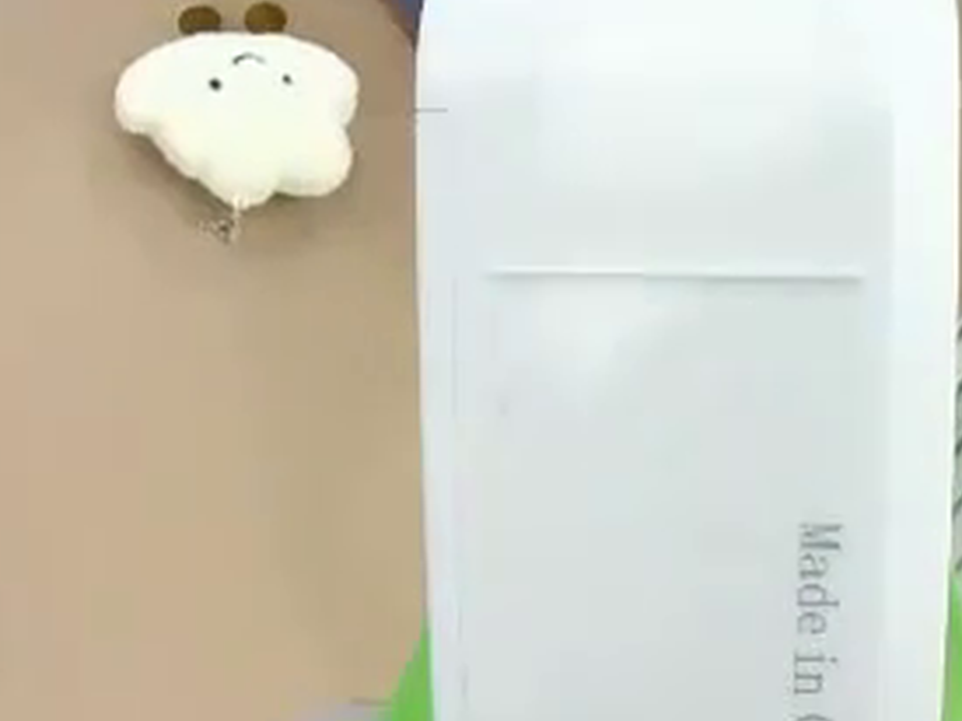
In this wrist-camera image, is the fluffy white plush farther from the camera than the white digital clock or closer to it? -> farther
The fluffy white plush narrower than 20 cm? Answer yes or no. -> yes
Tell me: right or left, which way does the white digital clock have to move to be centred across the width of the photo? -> left
